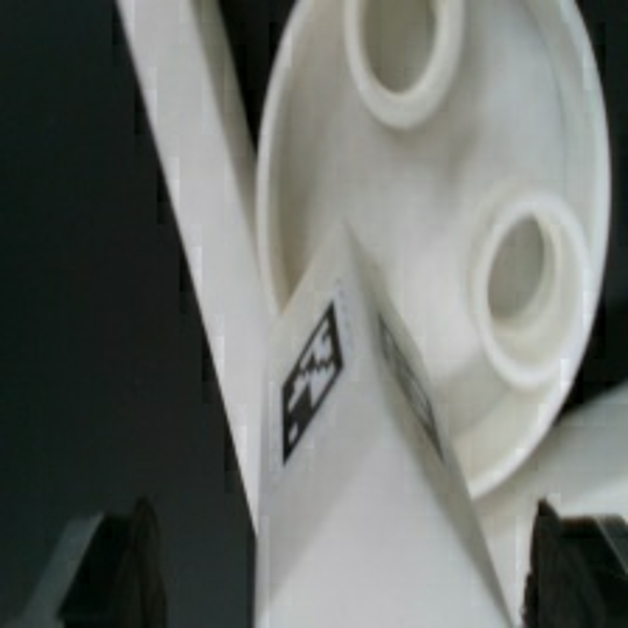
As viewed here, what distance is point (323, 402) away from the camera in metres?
0.099

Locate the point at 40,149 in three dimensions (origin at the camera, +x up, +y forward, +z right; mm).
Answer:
(34, 168, -105)

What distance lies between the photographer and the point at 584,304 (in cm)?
13.1

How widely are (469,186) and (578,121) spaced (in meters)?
0.033

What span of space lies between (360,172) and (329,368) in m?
0.061

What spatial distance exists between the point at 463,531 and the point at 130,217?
136 millimetres

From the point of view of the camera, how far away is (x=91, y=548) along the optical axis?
0.074 meters

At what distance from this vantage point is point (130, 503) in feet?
0.618

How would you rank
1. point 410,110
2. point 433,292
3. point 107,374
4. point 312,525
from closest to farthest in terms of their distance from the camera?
point 312,525
point 410,110
point 433,292
point 107,374

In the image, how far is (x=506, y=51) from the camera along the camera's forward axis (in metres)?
0.141

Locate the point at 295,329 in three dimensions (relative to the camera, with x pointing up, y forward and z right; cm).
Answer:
(-0.3, 12.7, -0.7)

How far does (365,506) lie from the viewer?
0.080 m

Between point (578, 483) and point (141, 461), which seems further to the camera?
point (141, 461)

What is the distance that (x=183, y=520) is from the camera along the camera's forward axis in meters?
0.187

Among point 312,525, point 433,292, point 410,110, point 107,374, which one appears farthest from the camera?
point 107,374

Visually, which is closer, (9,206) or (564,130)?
(564,130)

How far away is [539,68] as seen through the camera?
14.0 centimetres

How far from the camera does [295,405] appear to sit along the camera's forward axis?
4.28 inches

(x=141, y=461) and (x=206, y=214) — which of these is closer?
(x=206, y=214)

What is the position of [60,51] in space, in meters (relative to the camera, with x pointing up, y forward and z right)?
(0.052, 0.161, -0.094)

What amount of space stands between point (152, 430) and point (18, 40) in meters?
0.095

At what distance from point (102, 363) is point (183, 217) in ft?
0.222

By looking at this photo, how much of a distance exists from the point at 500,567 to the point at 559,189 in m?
0.073
